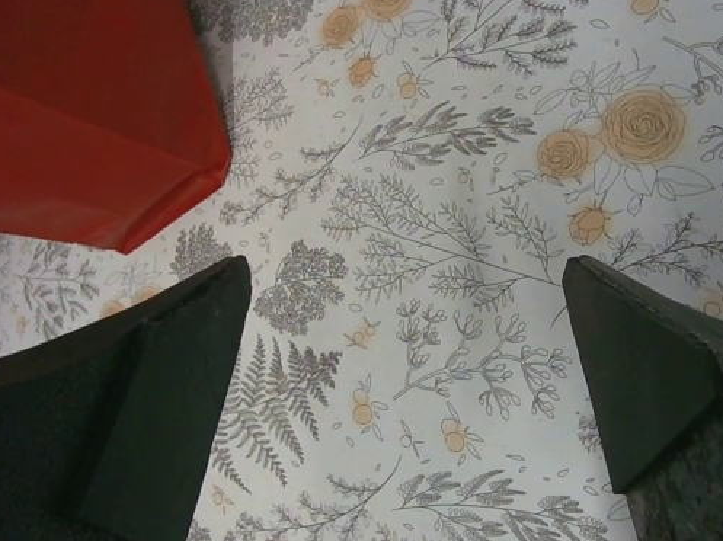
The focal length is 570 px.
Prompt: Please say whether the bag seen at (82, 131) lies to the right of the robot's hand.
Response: No.

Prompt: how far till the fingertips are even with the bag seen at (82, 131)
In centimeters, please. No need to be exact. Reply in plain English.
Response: That'd be 15 cm.

